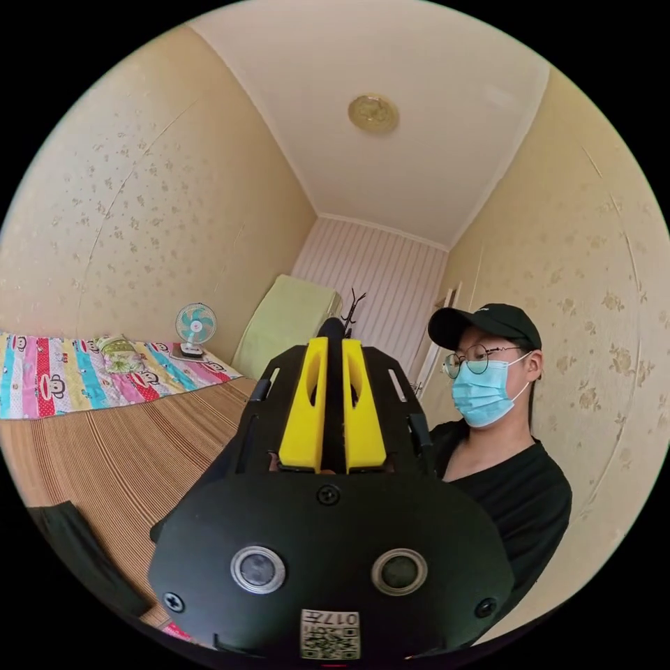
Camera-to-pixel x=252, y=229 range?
Approximately 6.2 ft.
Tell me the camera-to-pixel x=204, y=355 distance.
Approximately 5.0 ft.
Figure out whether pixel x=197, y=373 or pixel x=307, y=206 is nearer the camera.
Pixel x=197, y=373.
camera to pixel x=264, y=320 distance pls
Approximately 7.8 ft.
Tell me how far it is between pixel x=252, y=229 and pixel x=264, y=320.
Approximately 3.7 ft.
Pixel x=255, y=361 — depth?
Approximately 7.5 ft.
